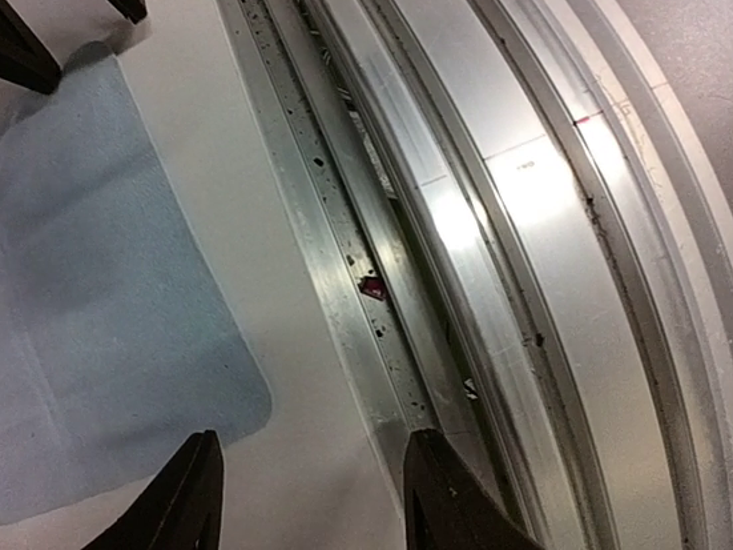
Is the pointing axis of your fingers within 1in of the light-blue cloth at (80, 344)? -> Nope.
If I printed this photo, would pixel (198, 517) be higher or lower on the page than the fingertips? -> Lower.
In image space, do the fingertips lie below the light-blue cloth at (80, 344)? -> Yep.
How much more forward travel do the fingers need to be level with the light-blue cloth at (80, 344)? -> Around 3.4cm.
